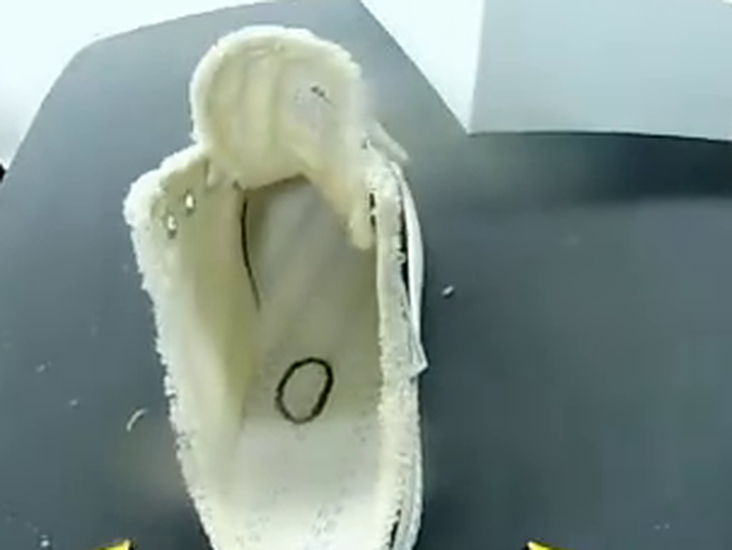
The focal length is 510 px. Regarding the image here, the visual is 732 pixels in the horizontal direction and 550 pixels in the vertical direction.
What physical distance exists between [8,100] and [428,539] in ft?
5.842

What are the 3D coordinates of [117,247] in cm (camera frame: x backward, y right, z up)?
(-28.4, -14.9, 2.2)

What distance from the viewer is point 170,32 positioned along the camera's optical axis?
1.765 ft

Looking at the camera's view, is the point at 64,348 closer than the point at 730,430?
No

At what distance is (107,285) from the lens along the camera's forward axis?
0.264m

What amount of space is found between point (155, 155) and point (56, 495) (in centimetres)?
25.0

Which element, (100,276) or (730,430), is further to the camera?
(100,276)

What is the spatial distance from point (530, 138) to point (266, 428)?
0.278 meters

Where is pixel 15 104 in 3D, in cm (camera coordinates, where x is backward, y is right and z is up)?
(-133.0, -111.5, 62.9)

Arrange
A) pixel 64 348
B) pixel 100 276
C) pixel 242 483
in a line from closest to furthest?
pixel 242 483, pixel 64 348, pixel 100 276

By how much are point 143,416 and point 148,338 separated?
0.043 meters

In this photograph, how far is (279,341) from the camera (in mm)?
222

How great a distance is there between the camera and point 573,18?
0.287m

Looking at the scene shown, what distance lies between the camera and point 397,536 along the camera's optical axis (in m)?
0.141

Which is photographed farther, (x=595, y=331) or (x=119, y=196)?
(x=119, y=196)

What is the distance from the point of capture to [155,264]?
0.489 ft

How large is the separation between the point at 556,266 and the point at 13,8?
1614 millimetres

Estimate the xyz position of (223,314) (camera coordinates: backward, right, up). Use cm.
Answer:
(-19.7, -5.6, -1.5)

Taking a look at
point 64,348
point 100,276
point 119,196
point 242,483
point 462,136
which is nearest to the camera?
point 242,483

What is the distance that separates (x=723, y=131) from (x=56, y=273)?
54.9 centimetres

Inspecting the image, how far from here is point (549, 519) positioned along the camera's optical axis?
17.9 centimetres

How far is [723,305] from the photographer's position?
0.256 meters

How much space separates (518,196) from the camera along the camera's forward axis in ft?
1.010
